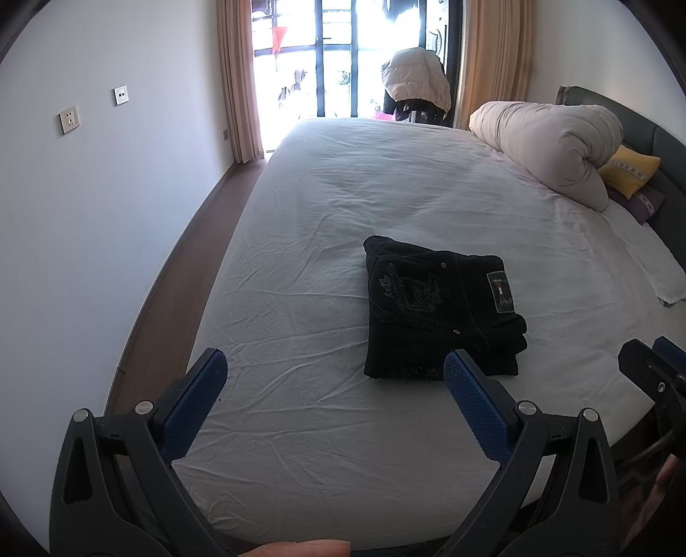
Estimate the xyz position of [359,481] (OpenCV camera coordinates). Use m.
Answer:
(0.022, 0.228, 0.239)

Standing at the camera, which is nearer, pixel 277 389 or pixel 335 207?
pixel 277 389

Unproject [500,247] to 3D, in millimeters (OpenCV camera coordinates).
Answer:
(385, -81, 547)

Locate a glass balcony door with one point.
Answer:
(339, 56)

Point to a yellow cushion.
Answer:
(628,169)

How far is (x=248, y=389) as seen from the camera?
31.9 cm

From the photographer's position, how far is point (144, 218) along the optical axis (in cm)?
115.4

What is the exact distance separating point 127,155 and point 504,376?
5.468ft

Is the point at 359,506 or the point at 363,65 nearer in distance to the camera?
the point at 359,506

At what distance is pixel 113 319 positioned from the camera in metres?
0.909

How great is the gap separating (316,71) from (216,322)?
115.21 inches

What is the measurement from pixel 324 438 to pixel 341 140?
3.701 ft

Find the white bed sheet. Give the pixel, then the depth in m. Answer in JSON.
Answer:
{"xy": [343, 206], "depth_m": 0.644}

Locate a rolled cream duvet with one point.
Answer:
(553, 142)

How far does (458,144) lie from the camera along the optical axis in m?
1.187

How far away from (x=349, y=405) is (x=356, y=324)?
0.416 ft

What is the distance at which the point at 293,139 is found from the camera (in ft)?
3.530

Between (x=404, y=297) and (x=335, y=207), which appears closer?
(x=404, y=297)

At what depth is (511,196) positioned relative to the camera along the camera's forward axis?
76.4 cm

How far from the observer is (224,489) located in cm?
22.0

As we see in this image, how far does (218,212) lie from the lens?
1842 millimetres
